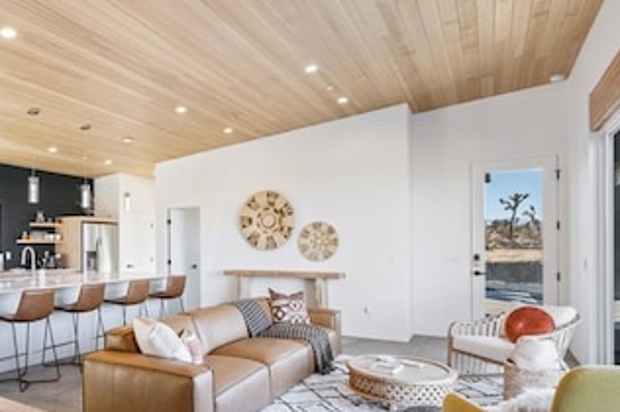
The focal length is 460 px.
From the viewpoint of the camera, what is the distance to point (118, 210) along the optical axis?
865 cm

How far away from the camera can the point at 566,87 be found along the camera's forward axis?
20.5 feet

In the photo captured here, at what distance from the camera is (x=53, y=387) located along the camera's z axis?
12.0 feet

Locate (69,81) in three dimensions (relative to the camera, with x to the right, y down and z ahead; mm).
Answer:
(-2235, -1164, 3964)

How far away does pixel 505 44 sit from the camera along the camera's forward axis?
492 cm

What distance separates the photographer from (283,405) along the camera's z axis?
11.4ft

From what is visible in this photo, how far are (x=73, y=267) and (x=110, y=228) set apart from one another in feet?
3.64

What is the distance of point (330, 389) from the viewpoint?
12.8 ft

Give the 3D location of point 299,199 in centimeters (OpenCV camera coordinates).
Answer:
(-26, -7, 696)

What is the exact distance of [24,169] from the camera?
7.30m

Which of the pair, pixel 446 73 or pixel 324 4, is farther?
pixel 446 73

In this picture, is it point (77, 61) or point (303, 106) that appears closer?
point (77, 61)

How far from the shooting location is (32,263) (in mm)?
7197

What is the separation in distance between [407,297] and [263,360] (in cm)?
321

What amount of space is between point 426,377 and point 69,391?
2.90m

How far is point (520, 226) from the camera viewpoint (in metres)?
6.46

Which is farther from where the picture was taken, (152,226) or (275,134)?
(152,226)

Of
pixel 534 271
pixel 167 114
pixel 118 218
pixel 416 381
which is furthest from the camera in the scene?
pixel 118 218

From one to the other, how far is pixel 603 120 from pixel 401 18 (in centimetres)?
179

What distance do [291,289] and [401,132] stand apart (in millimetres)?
2554

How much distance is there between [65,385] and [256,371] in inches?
78.2

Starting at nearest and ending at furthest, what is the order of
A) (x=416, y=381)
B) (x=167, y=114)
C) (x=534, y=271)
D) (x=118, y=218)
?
(x=416, y=381)
(x=167, y=114)
(x=534, y=271)
(x=118, y=218)

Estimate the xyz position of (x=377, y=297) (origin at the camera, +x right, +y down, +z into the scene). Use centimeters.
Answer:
(76, 121, 638)
